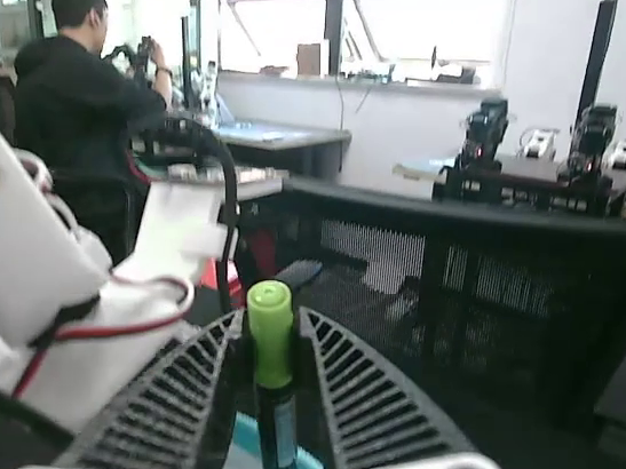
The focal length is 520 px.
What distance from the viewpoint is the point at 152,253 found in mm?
181

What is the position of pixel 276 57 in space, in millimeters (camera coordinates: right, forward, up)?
(-194, 2748, 937)

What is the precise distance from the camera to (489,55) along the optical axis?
7.109 ft

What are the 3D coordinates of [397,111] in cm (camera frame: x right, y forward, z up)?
(38.7, 238.0, 56.3)

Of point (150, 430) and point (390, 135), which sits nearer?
point (150, 430)

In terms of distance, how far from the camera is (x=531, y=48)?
207.0 cm

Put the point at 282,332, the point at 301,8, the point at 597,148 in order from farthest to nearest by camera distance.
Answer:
the point at 301,8, the point at 597,148, the point at 282,332

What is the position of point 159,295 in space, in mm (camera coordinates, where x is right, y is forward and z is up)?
(-47, 157, -19)

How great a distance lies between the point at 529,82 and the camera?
2.096 m

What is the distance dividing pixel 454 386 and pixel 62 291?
44.7cm

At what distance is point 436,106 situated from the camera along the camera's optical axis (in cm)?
227.5

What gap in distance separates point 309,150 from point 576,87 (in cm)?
110.4

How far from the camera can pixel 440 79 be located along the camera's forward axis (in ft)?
7.452

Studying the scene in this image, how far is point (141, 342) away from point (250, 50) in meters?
2.901

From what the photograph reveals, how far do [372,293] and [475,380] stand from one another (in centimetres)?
13.5

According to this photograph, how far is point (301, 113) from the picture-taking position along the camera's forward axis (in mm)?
2684

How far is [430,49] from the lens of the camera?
7.552 ft

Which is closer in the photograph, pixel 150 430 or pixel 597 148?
pixel 150 430

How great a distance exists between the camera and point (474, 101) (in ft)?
7.154

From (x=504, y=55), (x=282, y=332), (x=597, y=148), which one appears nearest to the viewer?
(x=282, y=332)

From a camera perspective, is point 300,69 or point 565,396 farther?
point 300,69

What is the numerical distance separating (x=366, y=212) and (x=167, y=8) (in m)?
2.914

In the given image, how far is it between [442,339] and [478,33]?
1.976 m
